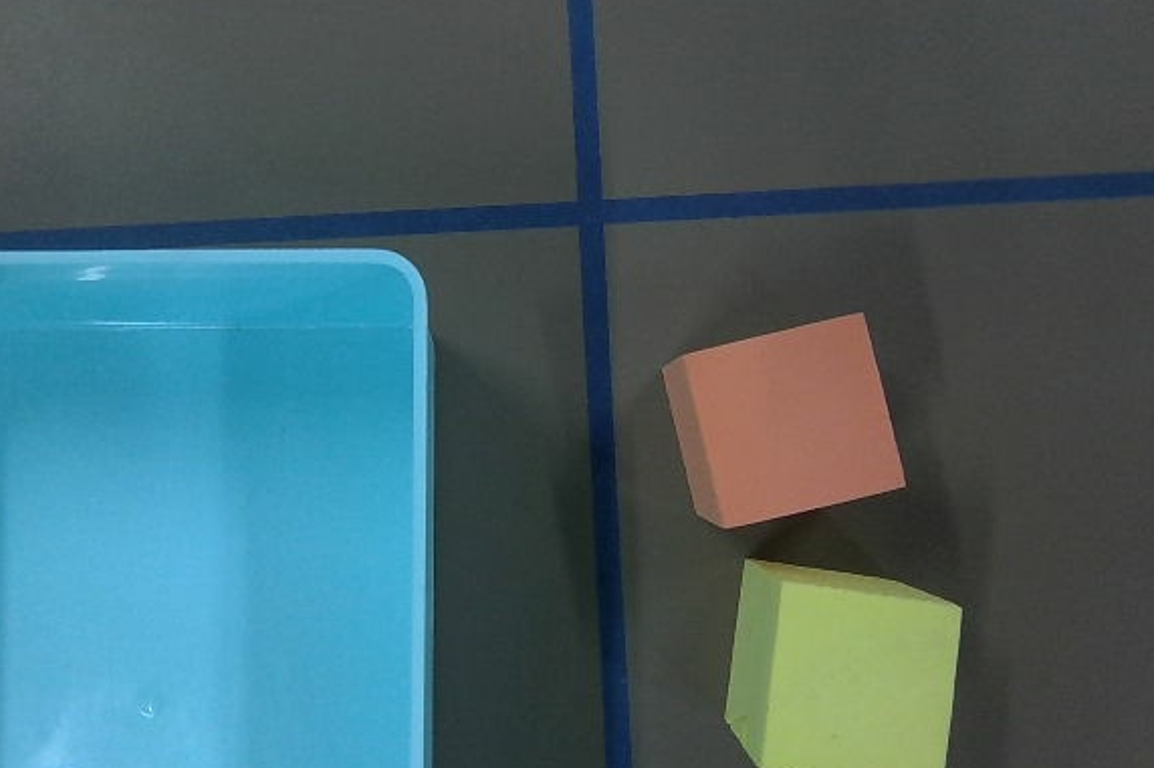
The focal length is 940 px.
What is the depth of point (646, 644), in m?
0.373
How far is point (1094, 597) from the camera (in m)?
0.368
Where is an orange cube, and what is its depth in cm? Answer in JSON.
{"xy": [783, 428], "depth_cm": 31.9}
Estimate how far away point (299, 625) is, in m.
0.374
